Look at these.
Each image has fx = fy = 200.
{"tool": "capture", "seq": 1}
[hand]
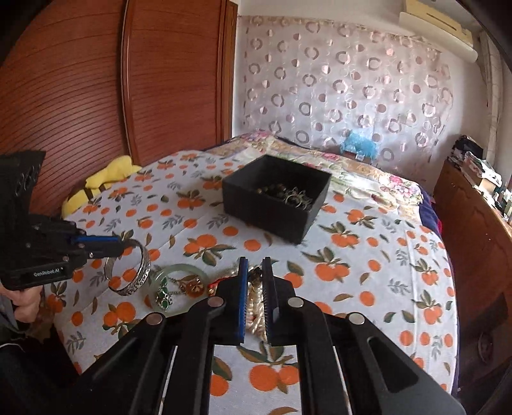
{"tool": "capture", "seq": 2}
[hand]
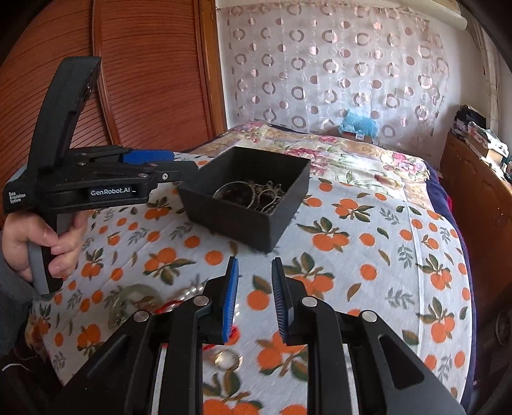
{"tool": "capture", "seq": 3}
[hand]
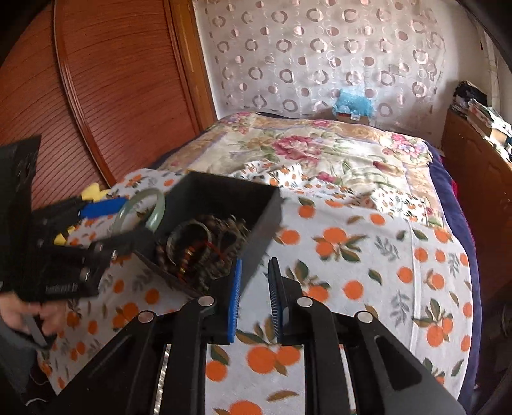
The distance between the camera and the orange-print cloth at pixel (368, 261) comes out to 18.2 cm.
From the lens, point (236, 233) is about 22.1 cm away.
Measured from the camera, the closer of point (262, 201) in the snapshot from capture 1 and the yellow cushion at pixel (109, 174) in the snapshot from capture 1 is point (262, 201) in the snapshot from capture 1.
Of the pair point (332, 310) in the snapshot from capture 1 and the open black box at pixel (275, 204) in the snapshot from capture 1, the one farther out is the open black box at pixel (275, 204) in the snapshot from capture 1.
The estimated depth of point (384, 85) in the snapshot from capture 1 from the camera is 126.1 cm.
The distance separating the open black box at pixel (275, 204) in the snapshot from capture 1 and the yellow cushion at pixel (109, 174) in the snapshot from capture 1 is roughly 62.2 cm.
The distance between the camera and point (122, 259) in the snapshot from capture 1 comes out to 21.5 cm.
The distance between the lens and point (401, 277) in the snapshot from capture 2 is 16.6 cm.
